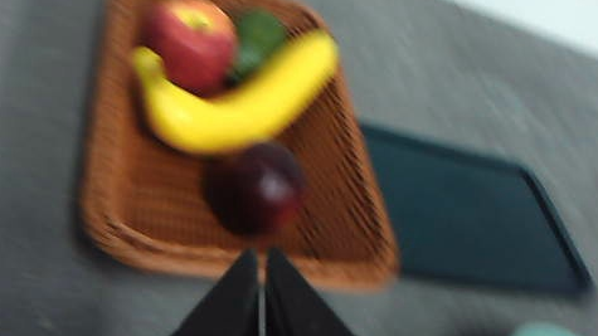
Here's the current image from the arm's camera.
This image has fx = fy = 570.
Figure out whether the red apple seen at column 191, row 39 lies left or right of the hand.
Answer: left
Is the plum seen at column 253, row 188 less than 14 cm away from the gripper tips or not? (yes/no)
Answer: no
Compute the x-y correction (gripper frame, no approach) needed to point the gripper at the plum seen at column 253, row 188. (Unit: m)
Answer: 0.006 m to the left; 0.088 m down
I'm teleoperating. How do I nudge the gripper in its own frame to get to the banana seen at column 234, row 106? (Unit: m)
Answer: 0.021 m to the left; 0.057 m down; 0.280 m forward
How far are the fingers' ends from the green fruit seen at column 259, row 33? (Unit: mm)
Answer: 353 mm
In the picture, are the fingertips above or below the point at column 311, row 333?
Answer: above
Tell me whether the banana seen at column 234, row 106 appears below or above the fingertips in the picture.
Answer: above
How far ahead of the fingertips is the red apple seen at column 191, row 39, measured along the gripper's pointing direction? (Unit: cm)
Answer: 28.8 cm
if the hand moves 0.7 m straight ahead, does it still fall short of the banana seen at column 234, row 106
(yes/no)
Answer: no
